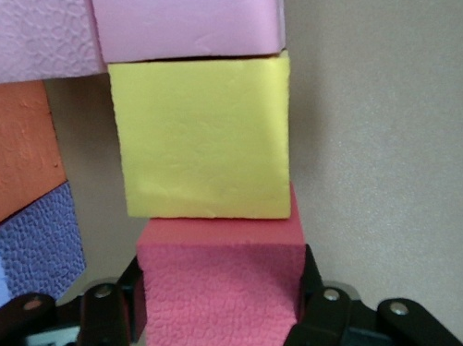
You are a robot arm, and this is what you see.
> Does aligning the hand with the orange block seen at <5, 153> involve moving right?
no
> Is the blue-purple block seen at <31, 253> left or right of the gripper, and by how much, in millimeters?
That's 98 mm left.
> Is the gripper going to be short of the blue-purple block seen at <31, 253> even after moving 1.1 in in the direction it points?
no
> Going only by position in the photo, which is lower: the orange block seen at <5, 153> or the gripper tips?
The gripper tips are lower in the photo.
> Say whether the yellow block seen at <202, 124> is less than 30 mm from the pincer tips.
no
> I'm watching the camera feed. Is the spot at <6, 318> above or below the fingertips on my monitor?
The spot at <6, 318> appears below the fingertips in the image.
